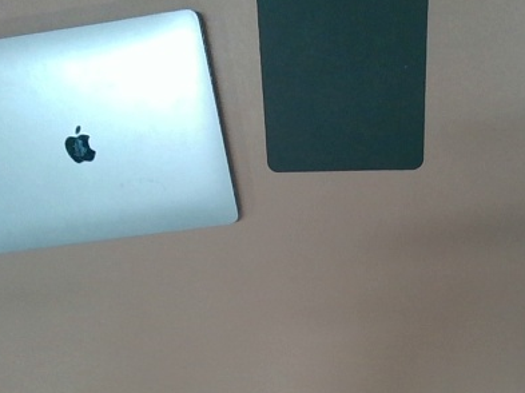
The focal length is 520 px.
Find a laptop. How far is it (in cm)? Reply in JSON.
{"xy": [75, 135], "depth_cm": 53.6}
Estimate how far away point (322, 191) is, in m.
0.560
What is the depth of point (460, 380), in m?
0.640
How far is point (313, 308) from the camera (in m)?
0.609
